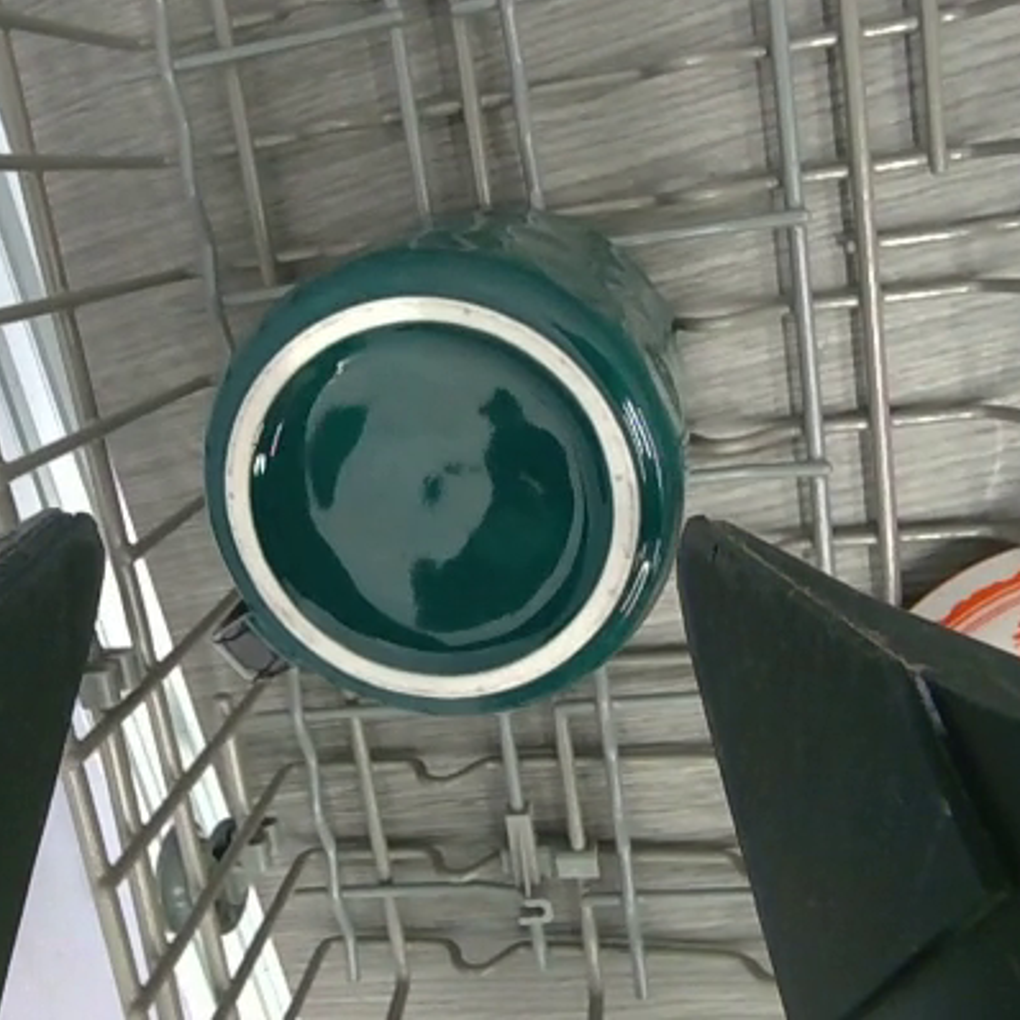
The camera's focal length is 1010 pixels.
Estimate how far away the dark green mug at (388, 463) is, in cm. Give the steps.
Physical size ≈ 8.0 cm
Endpoints: (206, 463), (682, 463)
Apparent size = 682 − 206 = 476 px
Depth = focal length × physical size ÷ apparent size = 1010 × 8.0 ÷ 476 = 17.0 cm
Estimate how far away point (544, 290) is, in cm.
15.7
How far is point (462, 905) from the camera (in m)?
0.29
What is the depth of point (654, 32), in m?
0.23
